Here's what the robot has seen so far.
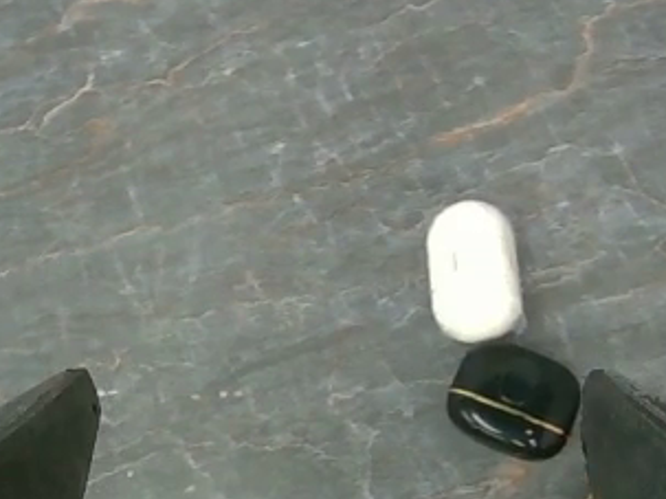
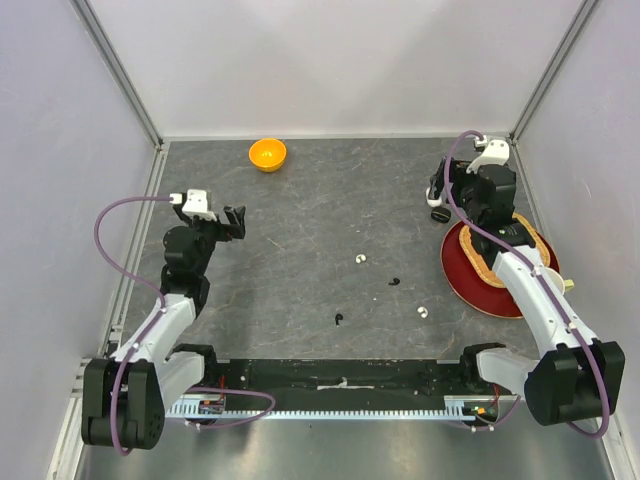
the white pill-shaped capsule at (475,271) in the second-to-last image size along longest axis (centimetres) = 7
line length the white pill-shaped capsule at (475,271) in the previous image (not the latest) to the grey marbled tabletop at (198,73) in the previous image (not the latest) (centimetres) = 20
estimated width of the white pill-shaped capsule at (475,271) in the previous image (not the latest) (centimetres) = 4
